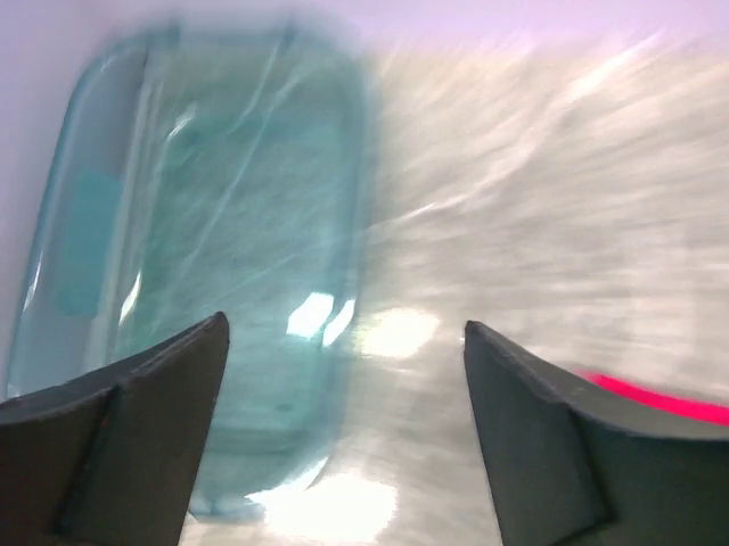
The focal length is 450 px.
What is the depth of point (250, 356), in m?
0.402
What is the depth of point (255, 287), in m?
0.415
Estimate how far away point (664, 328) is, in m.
0.373
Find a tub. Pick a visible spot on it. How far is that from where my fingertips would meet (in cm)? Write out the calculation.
Where the fingertips would meet: pixel (345, 328), depth ~ 14.9 cm
Tub: pixel (218, 205), depth ~ 43.7 cm
Forward = object depth - fingertip depth = 43.7 - 14.9 = 28.8 cm
Right of the fingertips ~ -13.6 cm
Down from the fingertips ~ -8.7 cm
Distance = sqrt(forward**2 + right**2 + down**2) = sqrt(28.8**2 + (-13.6)**2 + (-8.7)**2) = 33.0 cm
